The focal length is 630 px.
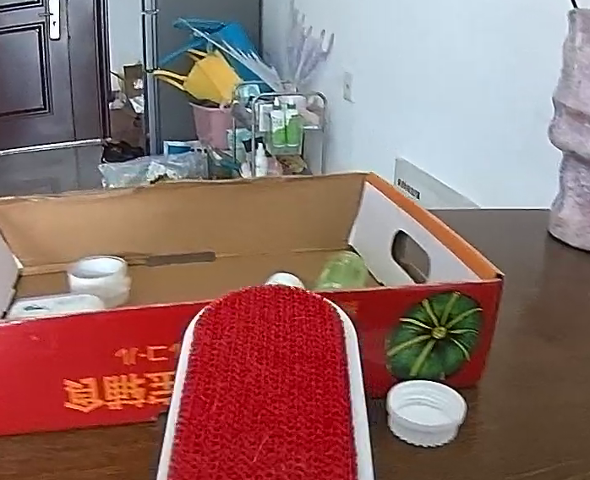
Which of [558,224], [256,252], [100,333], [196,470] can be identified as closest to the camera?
[196,470]

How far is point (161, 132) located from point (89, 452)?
9.310 ft

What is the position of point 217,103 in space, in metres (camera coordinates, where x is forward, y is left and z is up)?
(2.580, 0.312, 0.571)

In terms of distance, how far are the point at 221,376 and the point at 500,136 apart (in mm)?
1100

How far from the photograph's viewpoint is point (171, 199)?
1.644ft

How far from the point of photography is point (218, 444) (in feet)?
0.471

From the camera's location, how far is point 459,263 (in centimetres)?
37.8

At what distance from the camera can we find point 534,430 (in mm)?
319

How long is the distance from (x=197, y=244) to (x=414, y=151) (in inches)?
42.31

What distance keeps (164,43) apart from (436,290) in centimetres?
274.6

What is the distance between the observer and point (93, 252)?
0.499 m

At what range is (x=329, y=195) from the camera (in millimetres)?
532

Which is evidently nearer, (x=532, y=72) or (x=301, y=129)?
(x=532, y=72)

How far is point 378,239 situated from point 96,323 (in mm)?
271

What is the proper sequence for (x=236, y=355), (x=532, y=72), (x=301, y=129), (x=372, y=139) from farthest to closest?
1. (x=301, y=129)
2. (x=372, y=139)
3. (x=532, y=72)
4. (x=236, y=355)

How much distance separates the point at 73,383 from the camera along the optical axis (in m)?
0.294

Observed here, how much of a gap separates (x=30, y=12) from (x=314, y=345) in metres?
4.653

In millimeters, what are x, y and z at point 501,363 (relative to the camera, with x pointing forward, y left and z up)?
(386, -133, -75)

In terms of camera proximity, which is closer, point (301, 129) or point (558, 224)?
point (558, 224)

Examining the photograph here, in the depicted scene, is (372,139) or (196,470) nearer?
(196,470)

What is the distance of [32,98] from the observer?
429.6 centimetres

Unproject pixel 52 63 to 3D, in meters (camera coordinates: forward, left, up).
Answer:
(4.257, 1.715, 1.337)

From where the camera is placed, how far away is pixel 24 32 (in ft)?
13.507
